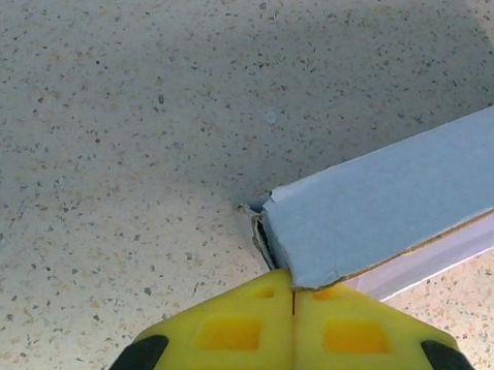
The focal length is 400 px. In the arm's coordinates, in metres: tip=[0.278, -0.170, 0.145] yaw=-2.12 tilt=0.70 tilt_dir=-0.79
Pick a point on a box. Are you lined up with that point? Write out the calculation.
Box: pixel (388, 218)
Spot straight below the gripper: (247, 257)
Gap right in the picture ≈ 0.020 m
Gap up in the picture ≈ 0.018 m
Picture right, in the arm's axes = (cos(yaw), sin(yaw)) = (cos(-2.12), sin(-2.12)) = (-0.522, -0.853)
Picture up, in the arm's axes = (-sin(yaw), cos(yaw)) = (0.853, -0.522)
Move = gap right × picture right + gap up × picture up = 0.020 × (-0.522, -0.853) + 0.018 × (0.853, -0.522) = (0.005, -0.026) m
New position = tip + move = (0.278, -0.170) + (0.005, -0.026) = (0.283, -0.196) m
Distance to move = √(0.005² + (-0.026)²) = 0.026 m
Lined up (within 0.02 m)? 0.026 ≥ 0.02, so no
